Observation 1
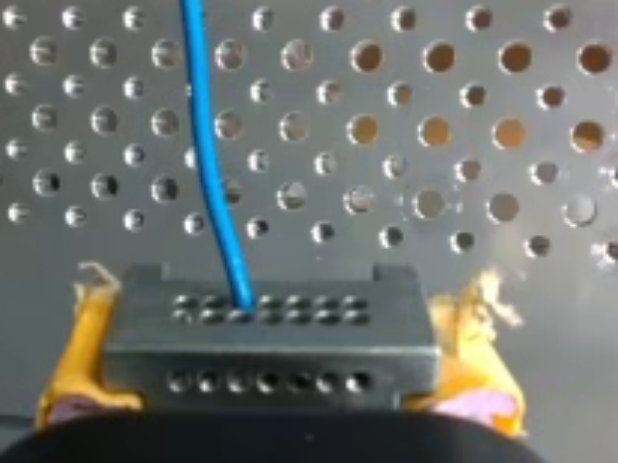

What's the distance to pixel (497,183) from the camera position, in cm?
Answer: 25.0cm
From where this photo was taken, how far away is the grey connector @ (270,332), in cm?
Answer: 11.3cm
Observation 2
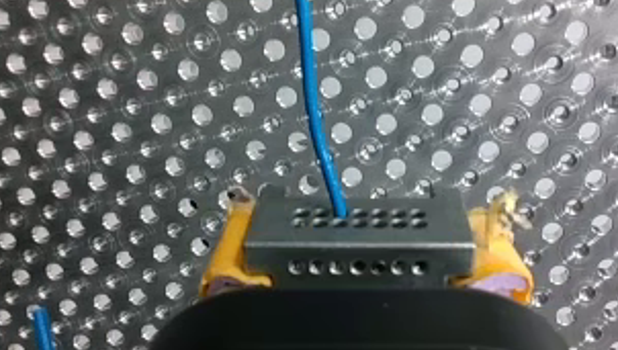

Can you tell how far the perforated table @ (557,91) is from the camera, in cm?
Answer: 24.3cm
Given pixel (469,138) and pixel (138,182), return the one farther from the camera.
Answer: pixel (138,182)
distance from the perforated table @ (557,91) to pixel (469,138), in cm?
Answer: 4.0cm
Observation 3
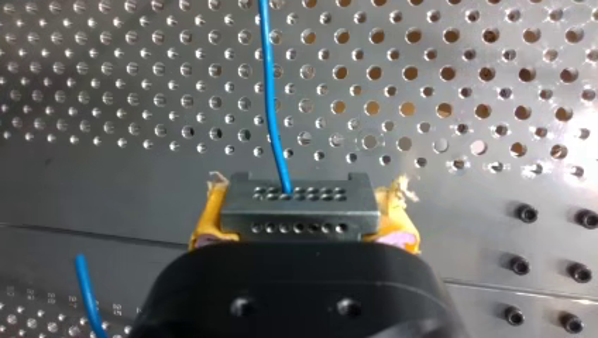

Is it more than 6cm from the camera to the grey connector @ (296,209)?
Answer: yes
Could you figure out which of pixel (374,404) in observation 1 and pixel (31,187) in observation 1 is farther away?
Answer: pixel (31,187) in observation 1
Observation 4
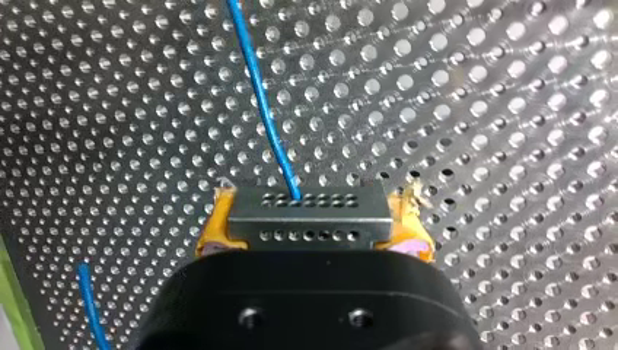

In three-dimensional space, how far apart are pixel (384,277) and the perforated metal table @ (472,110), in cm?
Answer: 20.2cm
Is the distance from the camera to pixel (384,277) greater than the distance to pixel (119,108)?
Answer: no
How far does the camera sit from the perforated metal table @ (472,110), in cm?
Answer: 25.6cm
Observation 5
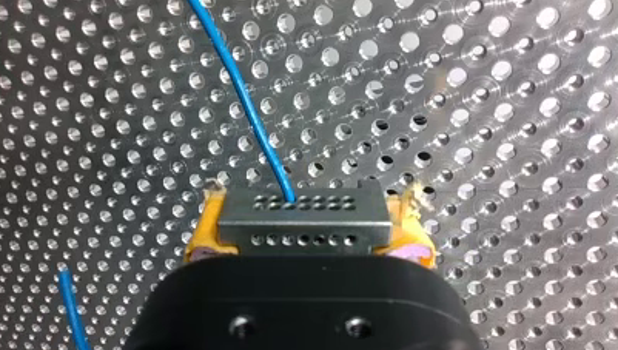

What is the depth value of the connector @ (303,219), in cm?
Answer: 11.5cm
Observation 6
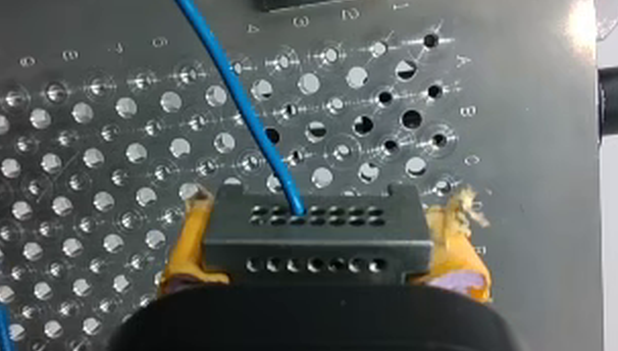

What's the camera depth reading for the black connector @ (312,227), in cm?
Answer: 11.8cm
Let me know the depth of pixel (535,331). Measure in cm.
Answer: 26.8cm
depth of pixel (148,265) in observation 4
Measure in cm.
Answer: 39.4cm
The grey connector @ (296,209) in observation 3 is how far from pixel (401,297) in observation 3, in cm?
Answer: 4.3cm
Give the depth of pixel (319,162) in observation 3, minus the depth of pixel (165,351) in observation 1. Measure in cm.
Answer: 15.1cm
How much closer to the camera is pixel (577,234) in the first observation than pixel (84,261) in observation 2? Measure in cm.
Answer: 6.9cm
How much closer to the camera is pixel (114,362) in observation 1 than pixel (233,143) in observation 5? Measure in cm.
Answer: 16.3cm
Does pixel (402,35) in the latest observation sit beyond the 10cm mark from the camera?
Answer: yes
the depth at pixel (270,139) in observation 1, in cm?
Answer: 26.3cm
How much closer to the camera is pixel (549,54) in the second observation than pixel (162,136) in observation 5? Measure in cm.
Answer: 4.7cm
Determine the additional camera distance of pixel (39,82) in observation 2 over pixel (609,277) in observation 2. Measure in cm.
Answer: 3.9cm
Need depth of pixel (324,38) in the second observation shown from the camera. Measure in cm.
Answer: 25.8cm
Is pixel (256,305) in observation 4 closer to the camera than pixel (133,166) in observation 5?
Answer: yes
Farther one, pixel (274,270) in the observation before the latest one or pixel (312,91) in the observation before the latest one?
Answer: pixel (312,91) in the observation before the latest one
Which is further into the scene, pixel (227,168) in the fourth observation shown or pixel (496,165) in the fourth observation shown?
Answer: pixel (227,168) in the fourth observation shown
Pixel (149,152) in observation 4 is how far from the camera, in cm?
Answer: 34.7cm
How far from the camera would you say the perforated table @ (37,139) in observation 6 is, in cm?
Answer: 27.5cm
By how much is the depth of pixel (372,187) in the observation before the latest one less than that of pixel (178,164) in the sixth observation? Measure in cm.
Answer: 14.1cm
